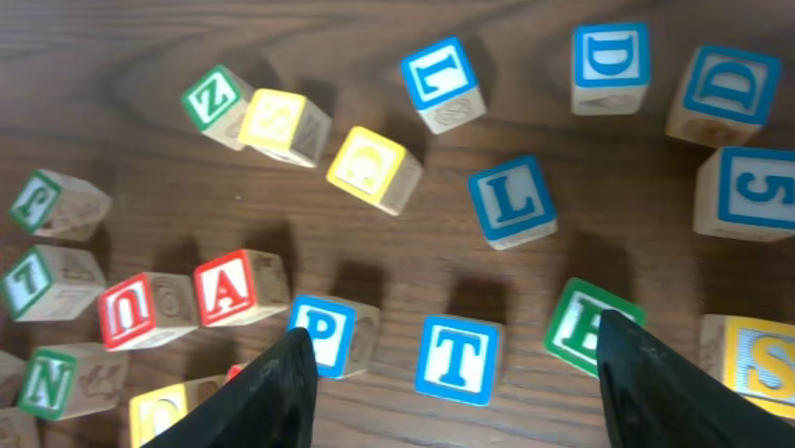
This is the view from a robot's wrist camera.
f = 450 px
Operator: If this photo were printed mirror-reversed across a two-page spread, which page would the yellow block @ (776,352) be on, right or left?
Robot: left
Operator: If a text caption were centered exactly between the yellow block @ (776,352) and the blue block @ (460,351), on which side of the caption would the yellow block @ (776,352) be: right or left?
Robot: right
